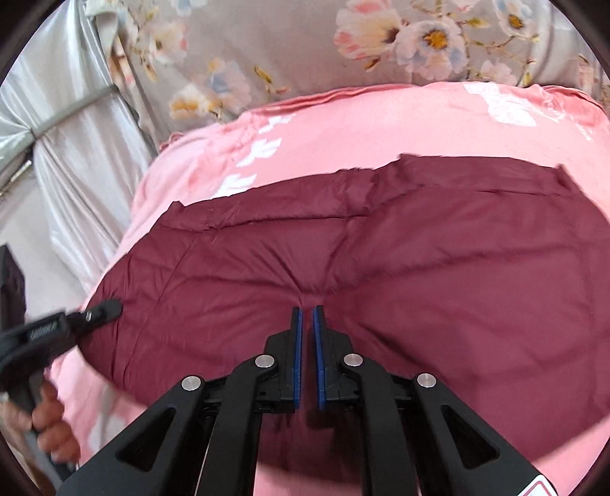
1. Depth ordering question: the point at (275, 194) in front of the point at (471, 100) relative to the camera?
Yep
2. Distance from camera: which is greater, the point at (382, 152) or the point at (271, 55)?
point at (271, 55)
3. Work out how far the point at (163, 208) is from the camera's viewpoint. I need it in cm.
50.4
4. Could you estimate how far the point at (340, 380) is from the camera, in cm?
7.1
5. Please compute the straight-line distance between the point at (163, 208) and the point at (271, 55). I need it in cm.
48.3
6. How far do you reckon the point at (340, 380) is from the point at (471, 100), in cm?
61.2
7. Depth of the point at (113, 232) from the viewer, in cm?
50.1
